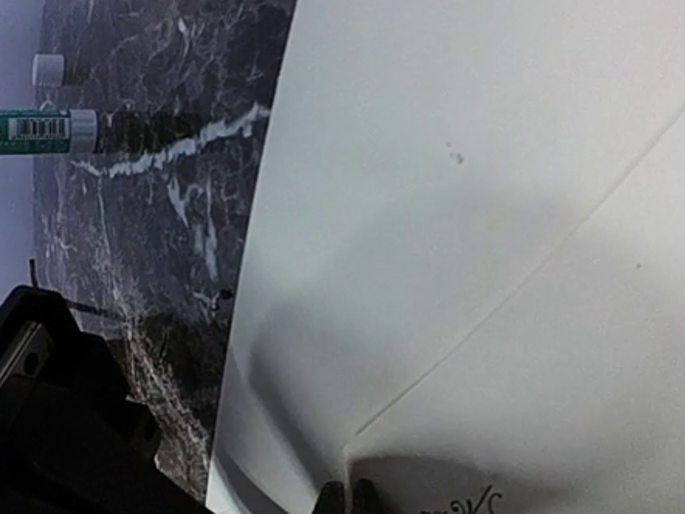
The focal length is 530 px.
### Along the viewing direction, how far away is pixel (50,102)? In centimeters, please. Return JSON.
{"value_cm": 39.0}

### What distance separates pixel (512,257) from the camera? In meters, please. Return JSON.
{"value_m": 0.070}

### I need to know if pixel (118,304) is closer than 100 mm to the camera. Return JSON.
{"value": false}

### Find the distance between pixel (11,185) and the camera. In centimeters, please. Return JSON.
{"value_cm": 54.6}

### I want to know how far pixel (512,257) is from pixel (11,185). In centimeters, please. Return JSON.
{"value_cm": 63.9}

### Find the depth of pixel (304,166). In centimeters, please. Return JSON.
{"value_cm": 10.5}

